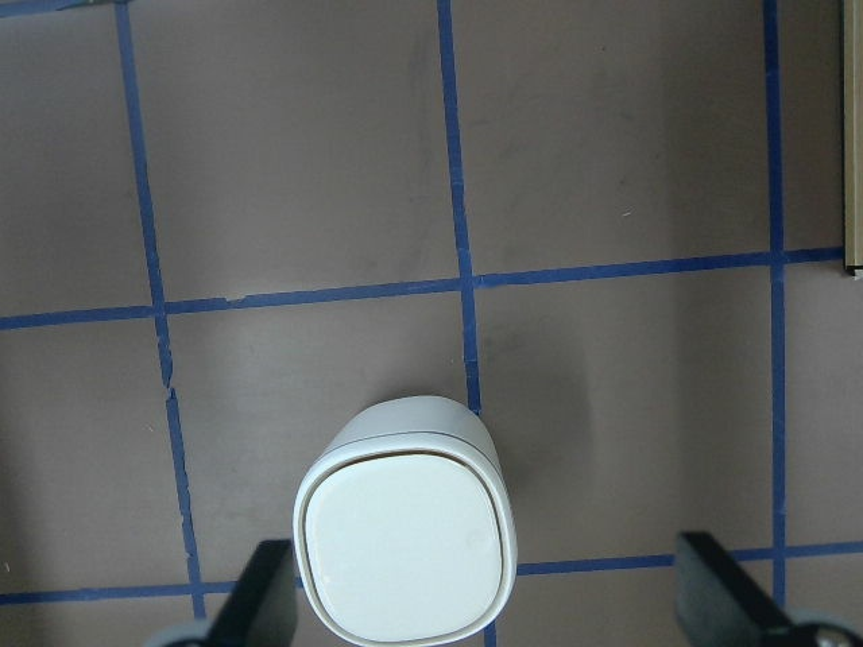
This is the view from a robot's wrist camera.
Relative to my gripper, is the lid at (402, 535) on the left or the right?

left

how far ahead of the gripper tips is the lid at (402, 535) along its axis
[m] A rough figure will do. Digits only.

0.20

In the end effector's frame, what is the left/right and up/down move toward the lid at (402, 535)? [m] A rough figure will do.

0.03 to the left and 0.08 down

